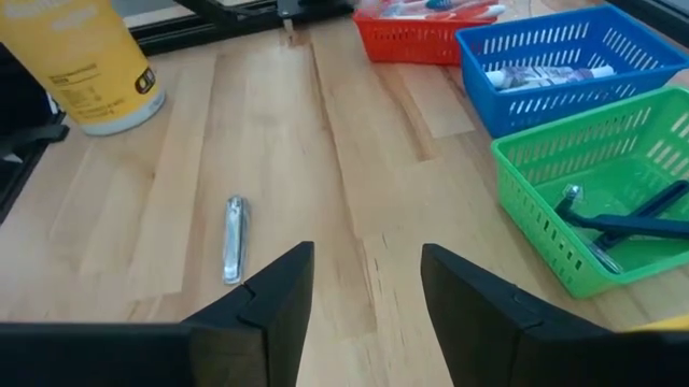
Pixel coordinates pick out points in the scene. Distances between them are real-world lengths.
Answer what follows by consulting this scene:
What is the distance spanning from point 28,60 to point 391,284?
0.402 metres

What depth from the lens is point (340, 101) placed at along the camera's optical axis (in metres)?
0.385

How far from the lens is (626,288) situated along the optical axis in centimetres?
21.9

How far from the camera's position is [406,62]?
0.415 m

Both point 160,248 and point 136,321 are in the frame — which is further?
point 160,248

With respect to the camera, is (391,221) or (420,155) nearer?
(391,221)

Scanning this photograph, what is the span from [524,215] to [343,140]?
177mm

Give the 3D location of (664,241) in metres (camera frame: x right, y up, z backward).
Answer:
(0.216, -0.030, -0.229)

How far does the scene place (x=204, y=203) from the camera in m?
0.315

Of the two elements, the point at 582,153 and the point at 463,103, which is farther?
the point at 463,103

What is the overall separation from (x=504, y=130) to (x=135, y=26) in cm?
59.0

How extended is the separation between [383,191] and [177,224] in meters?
0.182

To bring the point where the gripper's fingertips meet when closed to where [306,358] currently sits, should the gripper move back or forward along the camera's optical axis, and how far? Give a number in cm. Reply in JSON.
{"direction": "forward", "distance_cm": 11.0}

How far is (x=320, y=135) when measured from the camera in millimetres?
352

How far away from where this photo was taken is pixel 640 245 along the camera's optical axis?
0.230 m

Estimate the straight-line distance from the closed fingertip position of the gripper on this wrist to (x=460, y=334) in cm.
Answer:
3.7

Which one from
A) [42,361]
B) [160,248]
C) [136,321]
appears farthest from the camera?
[160,248]

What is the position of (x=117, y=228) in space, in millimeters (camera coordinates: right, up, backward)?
(-201, -29, -310)

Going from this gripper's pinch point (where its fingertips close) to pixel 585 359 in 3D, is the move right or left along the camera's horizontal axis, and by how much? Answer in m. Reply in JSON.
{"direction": "right", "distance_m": 0.021}

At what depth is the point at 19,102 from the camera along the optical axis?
437 millimetres

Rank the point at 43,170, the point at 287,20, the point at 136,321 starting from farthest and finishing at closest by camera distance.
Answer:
the point at 287,20 > the point at 43,170 > the point at 136,321

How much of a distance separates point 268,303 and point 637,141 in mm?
326

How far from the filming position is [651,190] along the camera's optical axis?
0.258 m

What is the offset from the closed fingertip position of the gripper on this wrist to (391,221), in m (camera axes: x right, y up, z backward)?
(0.029, -0.002, -0.165)

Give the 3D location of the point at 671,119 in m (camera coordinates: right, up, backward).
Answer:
(0.242, 0.056, -0.252)

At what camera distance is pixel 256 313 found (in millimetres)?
62

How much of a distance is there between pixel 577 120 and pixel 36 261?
44.7 cm
